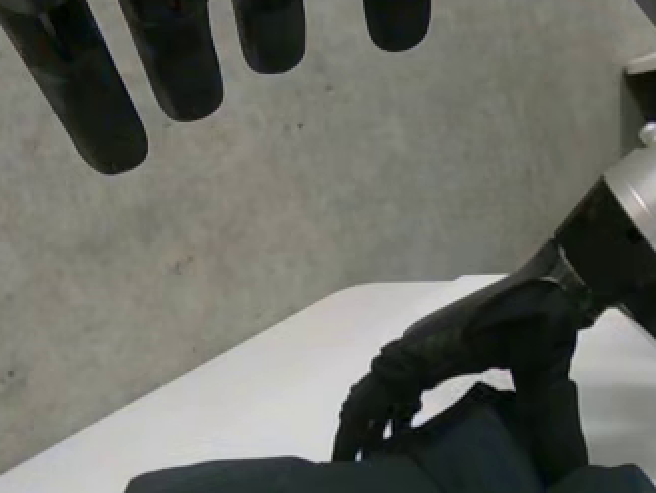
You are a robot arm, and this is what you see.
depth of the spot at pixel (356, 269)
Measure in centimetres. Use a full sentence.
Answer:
The spot at pixel (356, 269) is at a depth of 105.3 centimetres.
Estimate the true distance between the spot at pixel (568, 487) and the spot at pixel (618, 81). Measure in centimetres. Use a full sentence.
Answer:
The distance of the spot at pixel (568, 487) from the spot at pixel (618, 81) is about 151.9 centimetres.
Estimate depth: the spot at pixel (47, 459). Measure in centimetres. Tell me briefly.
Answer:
The spot at pixel (47, 459) sits 71.1 centimetres from the camera.
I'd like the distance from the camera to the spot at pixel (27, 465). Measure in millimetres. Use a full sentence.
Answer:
Relative to the camera, the spot at pixel (27, 465) sits at a depth of 707 millimetres.
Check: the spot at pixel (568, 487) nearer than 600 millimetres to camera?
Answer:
Yes
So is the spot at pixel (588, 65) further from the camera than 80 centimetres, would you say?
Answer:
Yes
